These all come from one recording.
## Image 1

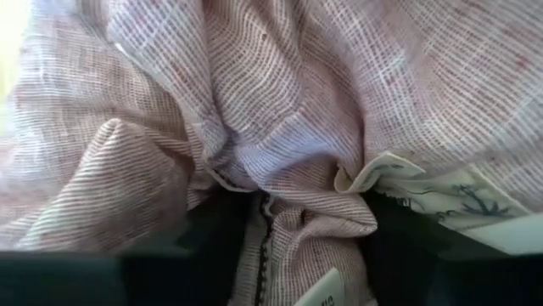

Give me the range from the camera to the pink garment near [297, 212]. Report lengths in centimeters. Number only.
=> 8.3
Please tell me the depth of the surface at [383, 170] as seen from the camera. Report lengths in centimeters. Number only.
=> 7.5
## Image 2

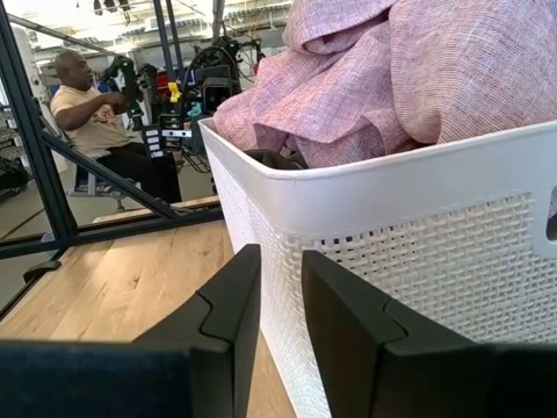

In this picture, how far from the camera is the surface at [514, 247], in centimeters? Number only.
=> 15.4
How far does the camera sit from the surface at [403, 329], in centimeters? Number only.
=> 6.5
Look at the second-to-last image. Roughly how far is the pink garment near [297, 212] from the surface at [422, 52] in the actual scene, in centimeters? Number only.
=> 5.4
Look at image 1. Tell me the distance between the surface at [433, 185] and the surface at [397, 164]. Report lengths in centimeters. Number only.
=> 1.2
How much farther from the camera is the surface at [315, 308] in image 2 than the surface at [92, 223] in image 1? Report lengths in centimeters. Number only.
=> 3.0
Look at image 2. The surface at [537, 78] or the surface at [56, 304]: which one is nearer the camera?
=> surface at [537, 78]
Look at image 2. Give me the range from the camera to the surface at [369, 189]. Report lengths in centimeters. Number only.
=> 12.7
